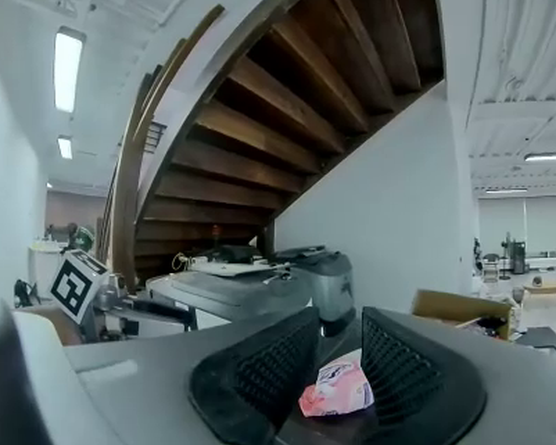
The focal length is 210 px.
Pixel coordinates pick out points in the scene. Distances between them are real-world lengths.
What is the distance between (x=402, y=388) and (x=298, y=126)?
135.3 centimetres

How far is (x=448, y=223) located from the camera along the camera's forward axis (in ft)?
3.832

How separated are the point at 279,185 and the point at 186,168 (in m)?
0.726

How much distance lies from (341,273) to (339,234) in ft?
1.564

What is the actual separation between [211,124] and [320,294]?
3.725 ft

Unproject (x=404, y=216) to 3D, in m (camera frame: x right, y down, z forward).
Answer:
(0.935, -0.032, 1.369)

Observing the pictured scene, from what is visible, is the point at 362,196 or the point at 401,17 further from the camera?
the point at 362,196

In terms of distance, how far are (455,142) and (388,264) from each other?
1.092 m

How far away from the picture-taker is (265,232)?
7.529 ft

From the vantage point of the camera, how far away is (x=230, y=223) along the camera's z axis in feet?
6.466

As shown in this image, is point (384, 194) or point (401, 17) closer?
point (401, 17)

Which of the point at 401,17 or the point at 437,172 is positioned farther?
the point at 437,172

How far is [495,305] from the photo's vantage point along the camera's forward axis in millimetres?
676

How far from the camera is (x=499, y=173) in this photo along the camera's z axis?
8.055 ft

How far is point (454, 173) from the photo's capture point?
3.694 feet

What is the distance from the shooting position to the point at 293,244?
6.734 ft

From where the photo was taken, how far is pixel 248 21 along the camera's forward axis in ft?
2.209

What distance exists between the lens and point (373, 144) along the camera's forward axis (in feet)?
4.912

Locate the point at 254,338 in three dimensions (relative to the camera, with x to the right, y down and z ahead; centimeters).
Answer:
(-1.1, 4.5, 7.8)

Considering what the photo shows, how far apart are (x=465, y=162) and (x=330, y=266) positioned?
5.158 ft

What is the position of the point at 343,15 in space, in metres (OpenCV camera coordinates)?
(0.224, -0.917, 0.648)

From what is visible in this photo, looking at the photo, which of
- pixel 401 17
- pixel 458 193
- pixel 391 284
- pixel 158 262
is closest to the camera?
pixel 401 17

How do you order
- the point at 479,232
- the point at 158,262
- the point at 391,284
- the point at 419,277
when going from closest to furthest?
the point at 419,277
the point at 391,284
the point at 158,262
the point at 479,232
